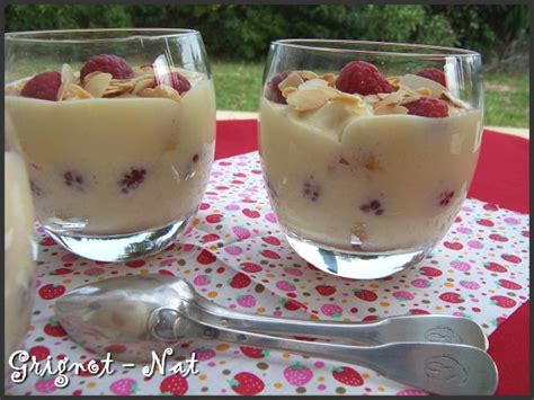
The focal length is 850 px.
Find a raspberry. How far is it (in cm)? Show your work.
Location: (362, 79)
Edge pixels: (338, 76), (392, 87)
Size in the image = sqrt((392 - 338)^2 + (87 - 76)^2) = 55 px
Real size ≈ 2.0 cm
Distance from the camera = focal length * real size / size in the image = 850 * 2.0 / 55 = 30.9 cm
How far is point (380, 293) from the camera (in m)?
0.327
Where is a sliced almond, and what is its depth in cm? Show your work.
Location: (161, 92)
Edge pixels: (140, 91), (179, 94)
Size in the image = sqrt((179 - 140)^2 + (94 - 91)^2) = 39 px
Real size ≈ 1.5 cm
Distance from the camera = focal length * real size / size in the image = 850 * 1.5 / 39 = 32.7 cm
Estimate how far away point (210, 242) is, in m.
0.357
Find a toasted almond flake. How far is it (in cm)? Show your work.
Location: (421, 83)
Edge pixels: (400, 79), (445, 90)
Size in the image = sqrt((445 - 400)^2 + (90 - 79)^2) = 46 px
Real size ≈ 1.7 cm
Distance from the camera = focal length * real size / size in the image = 850 * 1.7 / 46 = 31.4 cm
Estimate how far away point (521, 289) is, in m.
0.330
